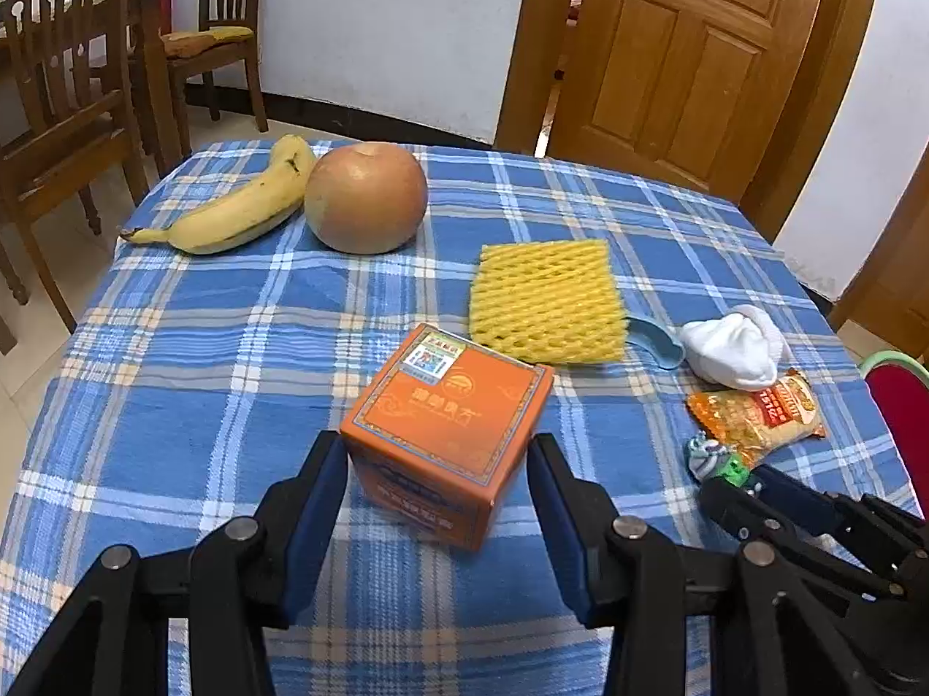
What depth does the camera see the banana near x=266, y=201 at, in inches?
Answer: 9.7 in
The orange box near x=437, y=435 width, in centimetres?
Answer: 4.5 cm
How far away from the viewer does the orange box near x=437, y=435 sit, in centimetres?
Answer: 11.0 cm
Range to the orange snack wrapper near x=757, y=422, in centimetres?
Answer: 18.8 cm
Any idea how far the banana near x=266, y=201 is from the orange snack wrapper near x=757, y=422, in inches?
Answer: 11.9 in
